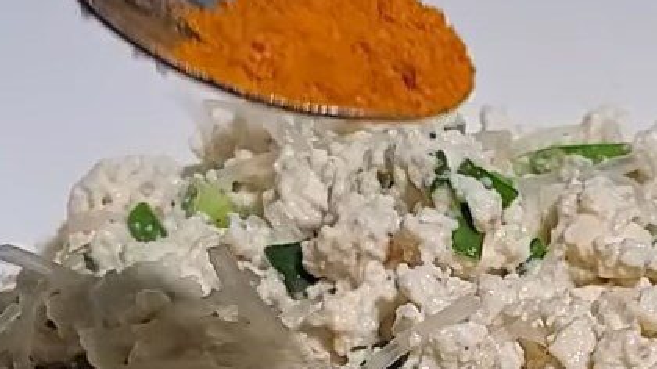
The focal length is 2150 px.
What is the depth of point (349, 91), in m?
0.217
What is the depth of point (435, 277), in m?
0.234
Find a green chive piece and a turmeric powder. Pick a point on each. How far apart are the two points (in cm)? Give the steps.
Green chive piece: pixel (571, 152), depth: about 26.0 cm
Turmeric powder: pixel (323, 30), depth: about 22.0 cm
Difference across the image: about 3.0 cm
Depth difference = 26.0 - 22.0 = 4.0 cm
Total distance = sqrt(difference across the image^2 + depth difference^2) = sqrt(3.0^2 + 4.0^2) = 5.0 cm
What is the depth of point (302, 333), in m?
0.237
